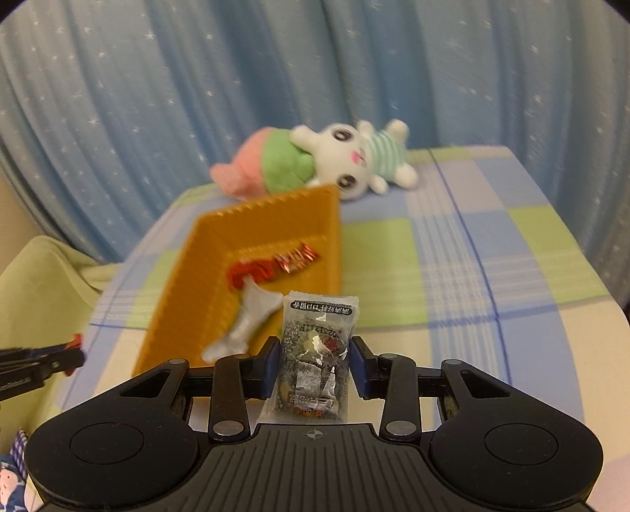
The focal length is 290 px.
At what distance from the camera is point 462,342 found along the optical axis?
0.817ft

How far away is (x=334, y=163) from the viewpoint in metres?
0.417

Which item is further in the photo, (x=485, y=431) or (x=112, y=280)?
(x=112, y=280)

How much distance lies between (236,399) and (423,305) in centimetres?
25.9

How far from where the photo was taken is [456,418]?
0.057 metres

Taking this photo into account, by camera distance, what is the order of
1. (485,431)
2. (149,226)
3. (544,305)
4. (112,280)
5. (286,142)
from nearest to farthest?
1. (485,431)
2. (544,305)
3. (286,142)
4. (112,280)
5. (149,226)

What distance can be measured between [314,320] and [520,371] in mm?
207

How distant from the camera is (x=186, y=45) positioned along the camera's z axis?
1.577ft

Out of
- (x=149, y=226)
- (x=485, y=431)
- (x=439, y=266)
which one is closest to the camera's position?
(x=485, y=431)

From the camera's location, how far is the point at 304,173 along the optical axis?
0.441m

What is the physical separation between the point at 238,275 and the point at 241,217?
91 mm

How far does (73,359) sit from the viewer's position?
18.0cm

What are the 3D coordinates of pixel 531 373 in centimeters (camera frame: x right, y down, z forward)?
(19.6, 9.2, 20.1)

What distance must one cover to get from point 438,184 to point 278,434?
18.26 inches

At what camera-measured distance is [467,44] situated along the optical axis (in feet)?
1.262

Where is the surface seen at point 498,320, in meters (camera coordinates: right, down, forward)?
(0.184, 0.048, 0.250)

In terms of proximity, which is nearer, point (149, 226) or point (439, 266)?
point (439, 266)

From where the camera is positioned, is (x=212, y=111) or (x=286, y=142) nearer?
(x=286, y=142)

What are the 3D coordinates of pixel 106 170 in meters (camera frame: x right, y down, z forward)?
(-0.672, -0.329, 0.740)

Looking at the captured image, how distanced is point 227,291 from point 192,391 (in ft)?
1.026

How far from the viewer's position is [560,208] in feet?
2.062

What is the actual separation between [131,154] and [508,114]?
1030mm

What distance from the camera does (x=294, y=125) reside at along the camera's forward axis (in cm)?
69.0
